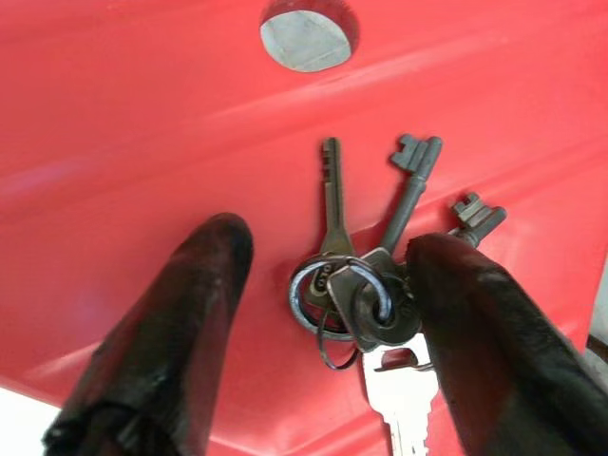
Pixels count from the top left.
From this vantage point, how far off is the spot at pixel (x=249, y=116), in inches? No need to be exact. Its depth is about 4in.
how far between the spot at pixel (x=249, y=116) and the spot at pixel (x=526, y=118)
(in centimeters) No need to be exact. Best guess: 9cm.
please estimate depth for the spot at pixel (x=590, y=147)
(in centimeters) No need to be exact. Around 14cm.
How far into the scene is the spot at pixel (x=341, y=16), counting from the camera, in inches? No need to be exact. Approximately 5in.
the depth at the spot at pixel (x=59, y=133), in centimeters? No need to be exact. Roughly 10cm from the viewpoint.
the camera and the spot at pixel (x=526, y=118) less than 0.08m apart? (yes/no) no
